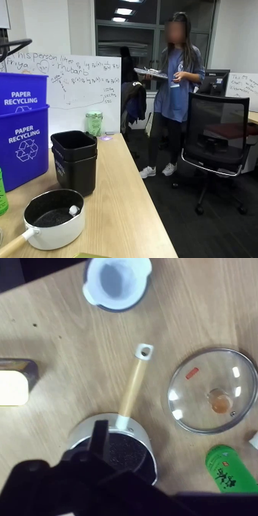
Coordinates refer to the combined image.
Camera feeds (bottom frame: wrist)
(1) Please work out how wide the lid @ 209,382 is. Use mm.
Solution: 163
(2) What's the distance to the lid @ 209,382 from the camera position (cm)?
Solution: 52.3
